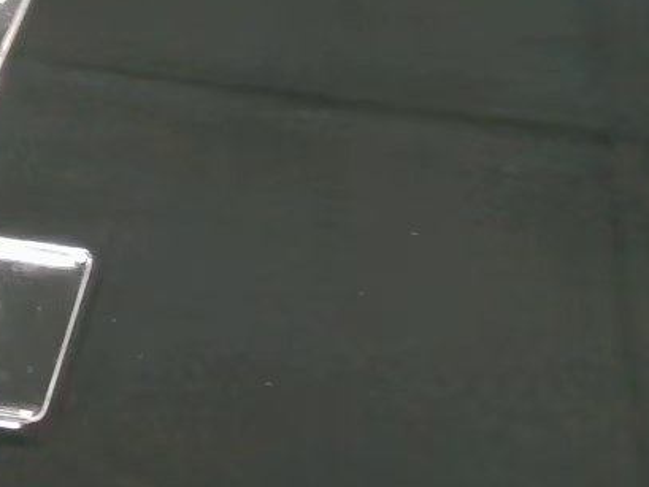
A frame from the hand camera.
Between pixel [581, 181] and pixel [226, 324], the nearer to the camera turns out to be pixel [226, 324].
Pixel [565, 465] appears at a camera distance of 45cm.
In this image, the depth of pixel [23, 343] is roughly 46cm.
In the depth comparison of pixel [432, 2] and pixel [111, 264], the closer one is pixel [111, 264].
The range from the camera to pixel [265, 135] is 55cm.
